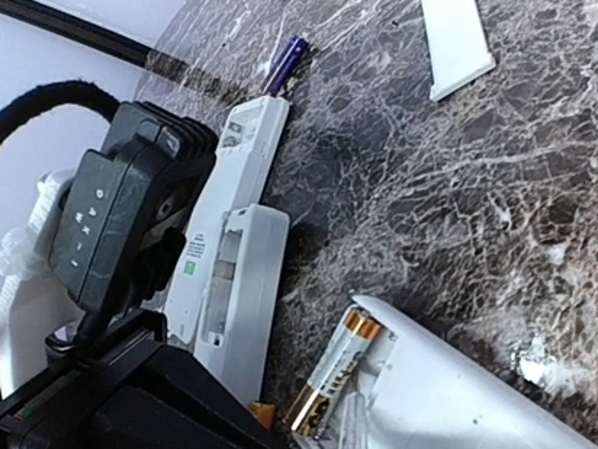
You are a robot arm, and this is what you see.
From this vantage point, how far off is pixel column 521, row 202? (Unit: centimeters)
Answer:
12.7 cm
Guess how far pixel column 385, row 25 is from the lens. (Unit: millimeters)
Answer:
213 mm
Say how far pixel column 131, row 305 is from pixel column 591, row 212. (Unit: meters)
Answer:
0.130 m
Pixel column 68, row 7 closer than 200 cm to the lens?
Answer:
Yes
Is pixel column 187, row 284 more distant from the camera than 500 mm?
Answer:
No
